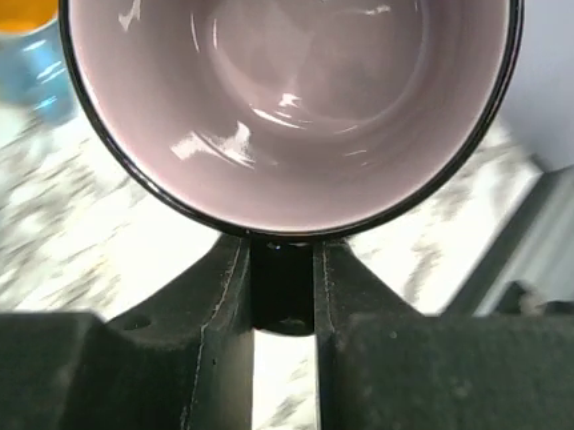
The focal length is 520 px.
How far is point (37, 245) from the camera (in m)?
0.415
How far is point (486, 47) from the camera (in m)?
0.103
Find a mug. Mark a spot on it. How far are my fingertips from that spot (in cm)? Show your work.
Where the fingertips would meet: at (288, 224), depth ≈ 14.9 cm
Mug: at (290, 11), depth ≈ 14.7 cm
Forward = object depth − fingertip depth = 14.7 − 14.9 = -0.2 cm
Right of the fingertips ≈ 0.1 cm
Down from the fingertips ≈ -6.0 cm
Distance = √(forward² + right² + down²) = √((-0.2)² + 0.1² + (-6.0)²) = 6.0 cm
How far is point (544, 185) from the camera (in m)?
0.673
